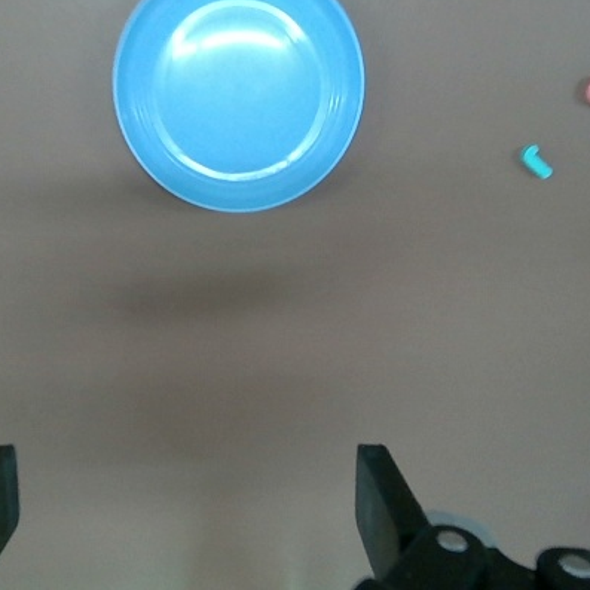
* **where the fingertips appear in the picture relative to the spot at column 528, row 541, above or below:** Above.
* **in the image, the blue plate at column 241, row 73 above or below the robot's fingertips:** Above.
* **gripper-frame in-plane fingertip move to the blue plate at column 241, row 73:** Right by 2.3 centimetres, then up by 16.9 centimetres.
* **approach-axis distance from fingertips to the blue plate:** 31.6 centimetres.
